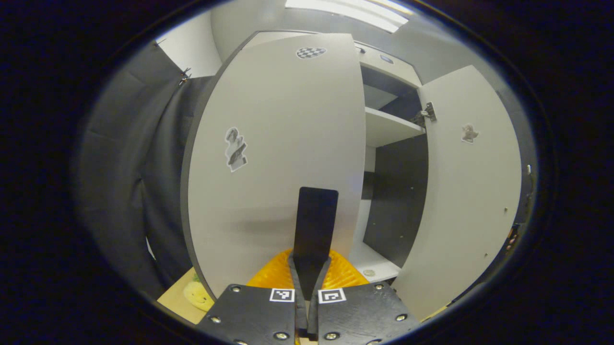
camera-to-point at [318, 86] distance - 12.2 cm
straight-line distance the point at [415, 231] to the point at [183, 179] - 27.3 cm
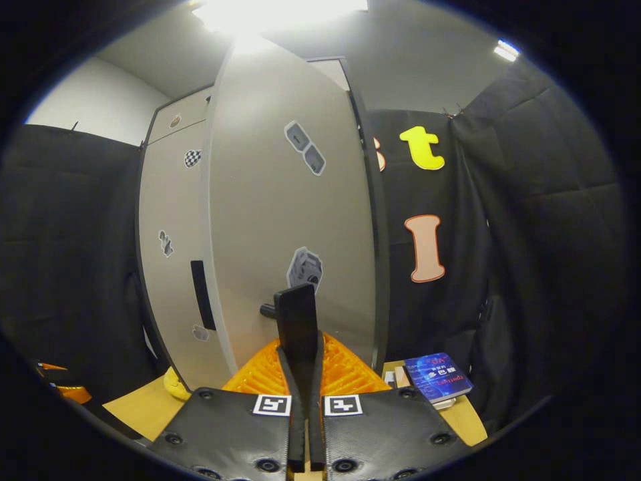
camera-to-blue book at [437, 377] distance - 47.8 cm
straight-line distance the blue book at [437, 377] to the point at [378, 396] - 70.0 cm
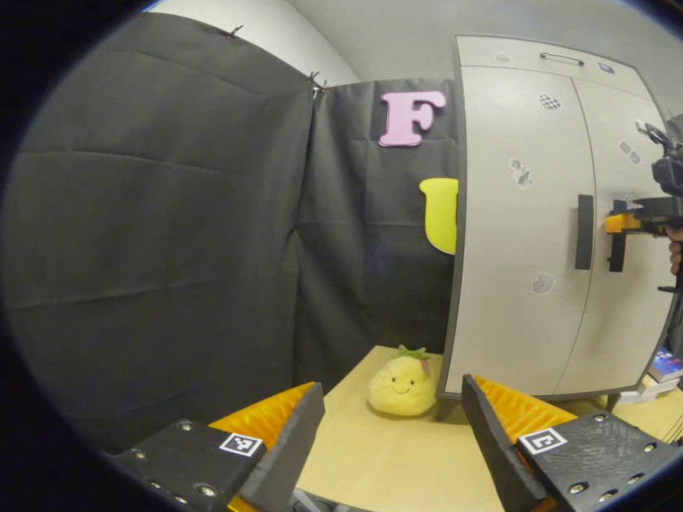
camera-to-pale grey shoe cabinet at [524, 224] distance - 19.5 cm
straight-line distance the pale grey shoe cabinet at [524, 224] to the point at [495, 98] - 15.1 cm
